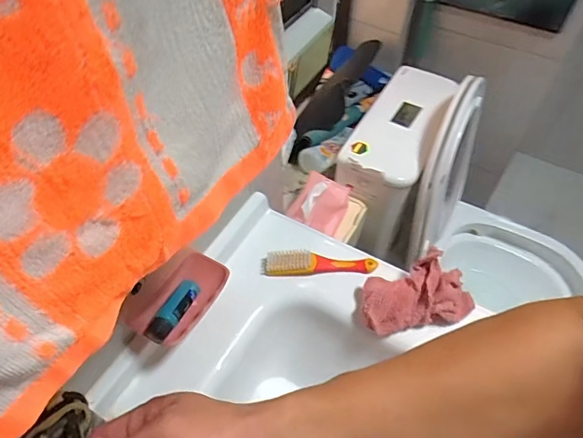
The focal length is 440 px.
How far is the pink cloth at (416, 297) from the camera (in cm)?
59.5
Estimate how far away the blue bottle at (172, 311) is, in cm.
53.7
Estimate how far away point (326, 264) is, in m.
0.657
